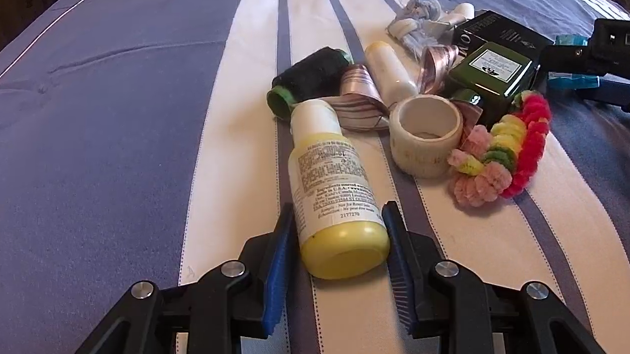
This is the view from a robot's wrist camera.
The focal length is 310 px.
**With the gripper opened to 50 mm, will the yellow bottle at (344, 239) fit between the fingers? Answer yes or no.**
yes

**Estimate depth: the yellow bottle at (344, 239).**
About 91 mm from the camera.

